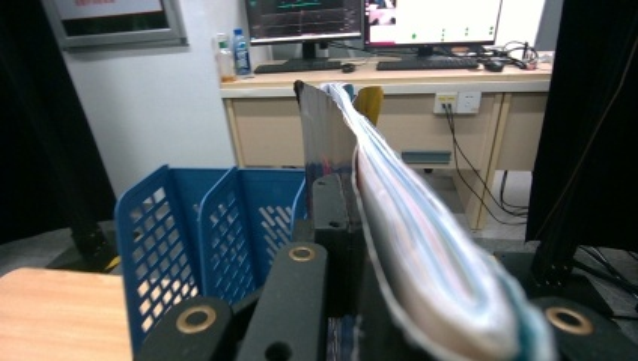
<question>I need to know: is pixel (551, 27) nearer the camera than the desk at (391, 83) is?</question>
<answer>no</answer>
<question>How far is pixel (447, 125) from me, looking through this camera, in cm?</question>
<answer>134.2 cm</answer>
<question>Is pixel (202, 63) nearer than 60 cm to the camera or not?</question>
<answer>no</answer>
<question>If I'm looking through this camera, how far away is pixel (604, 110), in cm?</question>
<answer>94.2 cm</answer>
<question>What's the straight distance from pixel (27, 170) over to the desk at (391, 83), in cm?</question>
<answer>163.2 cm</answer>
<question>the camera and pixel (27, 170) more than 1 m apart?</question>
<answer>yes</answer>
